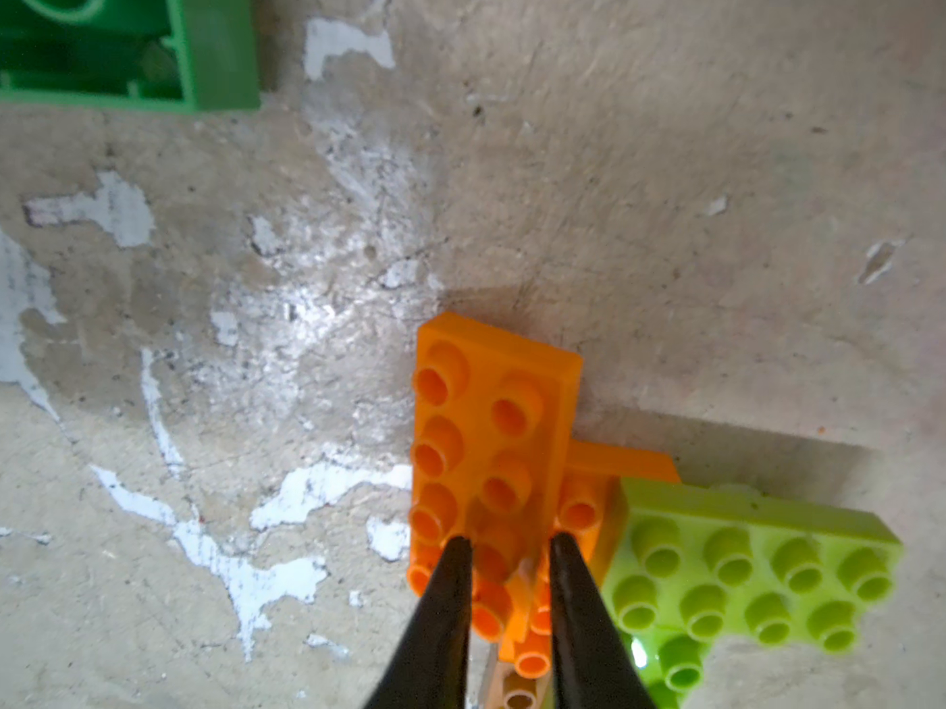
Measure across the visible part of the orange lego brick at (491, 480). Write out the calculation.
Actual size: about 3.0 cm
Opposite edges: (413, 466), (558, 493)
Size in pixels = sqrt((558 - 413)^2 + (493 - 466)^2) = 147 px
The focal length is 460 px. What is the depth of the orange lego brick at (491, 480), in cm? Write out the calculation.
Depth = focal length * actual size / size in pixels = 460 * 3.0 / 147 = 9.4 cm
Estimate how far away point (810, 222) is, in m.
0.093
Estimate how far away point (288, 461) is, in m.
0.110
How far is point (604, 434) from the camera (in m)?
0.110
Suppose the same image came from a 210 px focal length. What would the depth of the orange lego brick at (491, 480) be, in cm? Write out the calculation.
Depth = focal length * actual size / size in pixels = 210 * 3.0 / 147 = 4.3 cm
